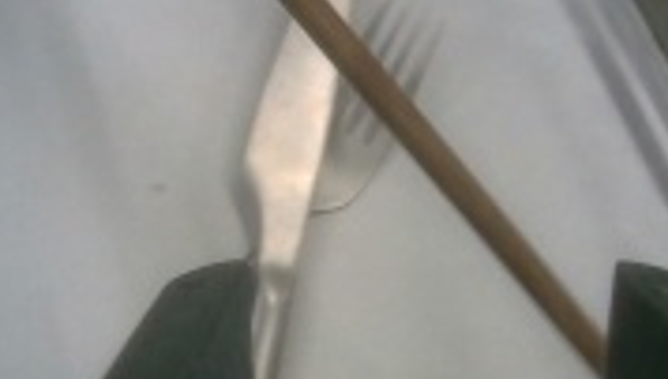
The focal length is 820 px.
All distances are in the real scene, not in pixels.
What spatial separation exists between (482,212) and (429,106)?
0.126 feet

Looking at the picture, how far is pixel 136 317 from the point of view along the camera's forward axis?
20.7cm

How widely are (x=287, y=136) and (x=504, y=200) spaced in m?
0.065

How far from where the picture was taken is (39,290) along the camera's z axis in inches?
8.18

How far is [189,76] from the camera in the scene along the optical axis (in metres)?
0.240

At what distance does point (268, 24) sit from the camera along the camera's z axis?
0.826 ft

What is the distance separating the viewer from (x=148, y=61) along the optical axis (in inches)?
9.49

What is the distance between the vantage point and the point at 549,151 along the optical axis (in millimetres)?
243

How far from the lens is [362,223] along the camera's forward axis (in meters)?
0.226

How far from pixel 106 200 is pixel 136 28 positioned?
0.183 feet

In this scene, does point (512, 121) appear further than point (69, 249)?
Yes

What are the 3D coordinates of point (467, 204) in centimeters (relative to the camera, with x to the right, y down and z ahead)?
(3.7, 0.4, 22.6)

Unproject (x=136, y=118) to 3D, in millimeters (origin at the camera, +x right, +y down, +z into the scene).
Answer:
(-55, -19, 233)

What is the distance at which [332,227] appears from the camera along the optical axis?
0.225m

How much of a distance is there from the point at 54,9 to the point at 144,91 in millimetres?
38

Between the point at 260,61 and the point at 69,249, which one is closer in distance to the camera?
the point at 69,249

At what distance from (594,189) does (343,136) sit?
0.076m

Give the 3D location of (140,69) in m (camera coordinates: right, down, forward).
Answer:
(-0.055, -0.034, 0.239)

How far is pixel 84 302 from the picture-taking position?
20.8 centimetres

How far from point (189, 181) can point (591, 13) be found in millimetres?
141

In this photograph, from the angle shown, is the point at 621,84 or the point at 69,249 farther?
the point at 621,84
